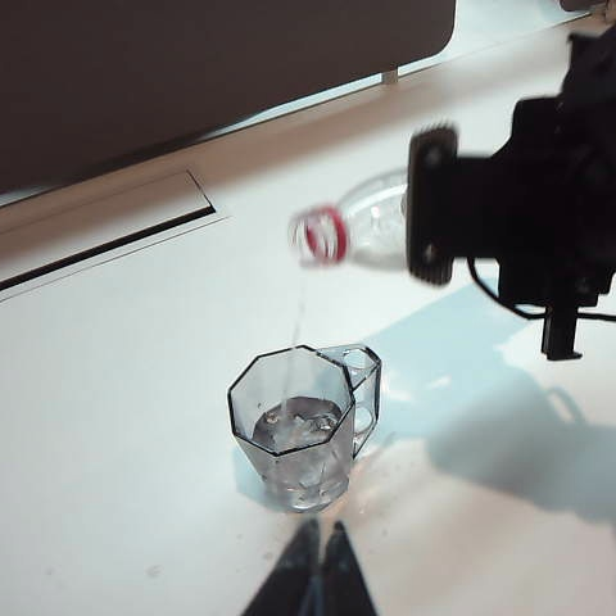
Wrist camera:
<question>Estimate the left/right move needed to align the gripper with the mug at pixel (303, 430).</question>
<answer>5.2cm left</answer>
